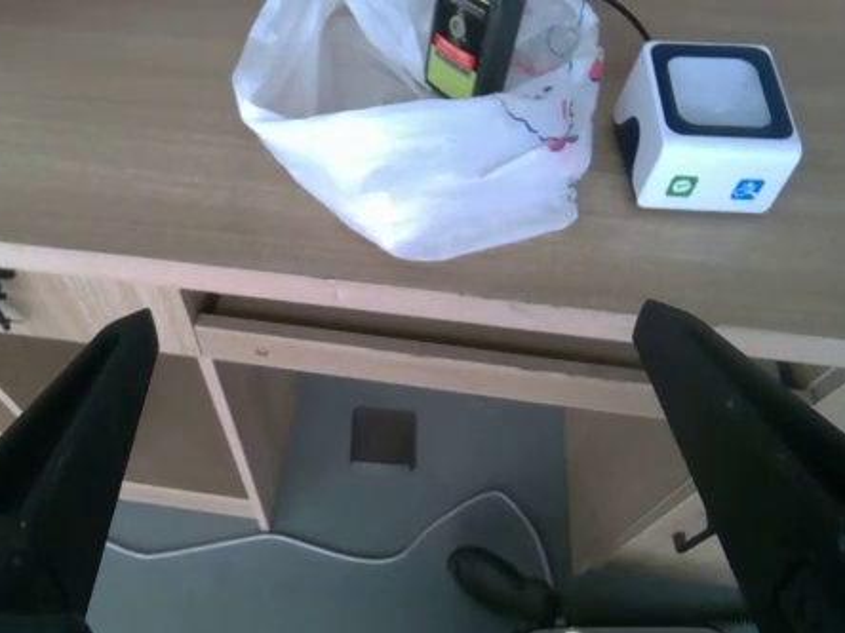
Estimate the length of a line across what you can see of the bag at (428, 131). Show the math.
Real span ≈ 23.1 cm
Opposite edges: (252, 131), (592, 131)
Span in pixels = 592 - 252 = 340 px
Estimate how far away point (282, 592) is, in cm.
99.3
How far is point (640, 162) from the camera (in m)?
0.446
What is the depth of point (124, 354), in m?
0.113
